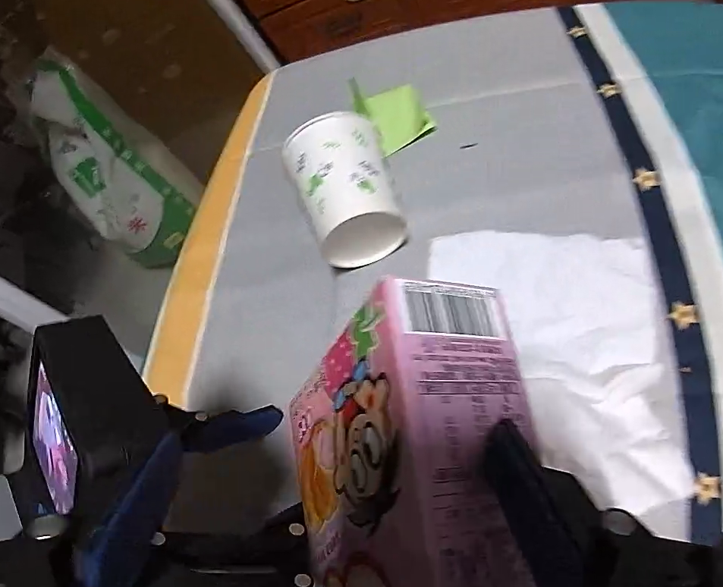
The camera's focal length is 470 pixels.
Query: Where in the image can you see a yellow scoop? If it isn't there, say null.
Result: null
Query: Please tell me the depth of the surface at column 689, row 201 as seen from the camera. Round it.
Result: 23 cm.
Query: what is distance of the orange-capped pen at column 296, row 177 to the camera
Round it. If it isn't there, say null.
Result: null
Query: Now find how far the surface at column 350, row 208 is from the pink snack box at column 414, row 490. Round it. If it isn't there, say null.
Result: 18 cm.
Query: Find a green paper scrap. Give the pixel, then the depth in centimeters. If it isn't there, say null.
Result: column 400, row 114, 36 cm
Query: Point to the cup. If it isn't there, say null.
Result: column 346, row 186
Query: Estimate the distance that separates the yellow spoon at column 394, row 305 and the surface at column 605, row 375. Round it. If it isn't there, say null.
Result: null
